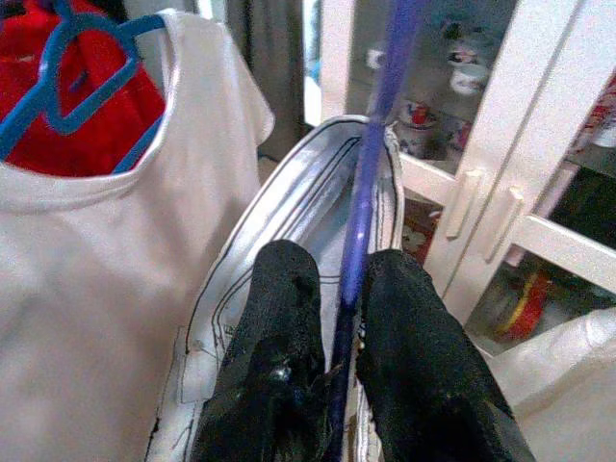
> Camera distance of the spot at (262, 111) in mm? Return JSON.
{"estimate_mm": 440}
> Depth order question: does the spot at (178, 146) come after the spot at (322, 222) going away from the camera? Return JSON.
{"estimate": true}
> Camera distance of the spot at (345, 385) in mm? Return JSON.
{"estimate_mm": 75}
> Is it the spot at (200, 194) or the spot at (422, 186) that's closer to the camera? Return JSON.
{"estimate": "spot at (200, 194)"}
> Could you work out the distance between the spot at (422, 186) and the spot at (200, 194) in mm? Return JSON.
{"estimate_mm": 495}
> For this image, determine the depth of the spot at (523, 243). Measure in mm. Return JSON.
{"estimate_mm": 640}
